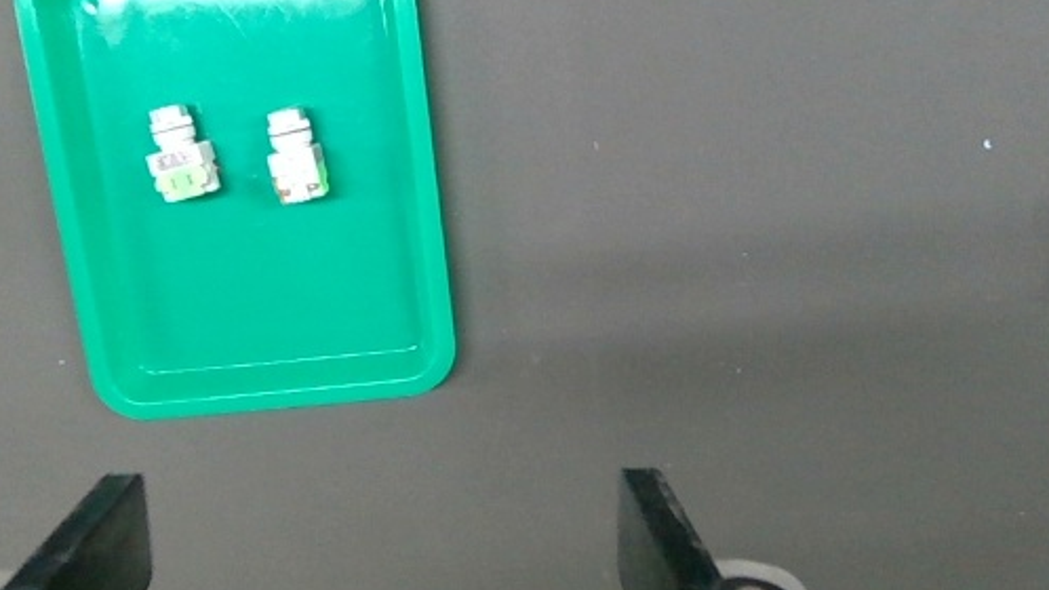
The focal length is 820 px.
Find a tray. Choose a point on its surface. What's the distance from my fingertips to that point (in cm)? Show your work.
Where the fingertips would meet: pixel (387, 526), depth ≈ 16.4 cm
Tray: pixel (228, 302), depth ≈ 59.8 cm
Forward = object depth − fingertip depth = 59.8 − 16.4 = 43.4 cm
Right of the fingertips ≈ -14.3 cm
Down from the fingertips ≈ 0.0 cm
Total distance = √(forward² + right² + down²) = √(43.4² + (-14.3)² + 0.0²) = 45.7 cm
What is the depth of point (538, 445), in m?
0.612
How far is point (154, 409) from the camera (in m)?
0.591
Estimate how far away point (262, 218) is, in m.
0.585
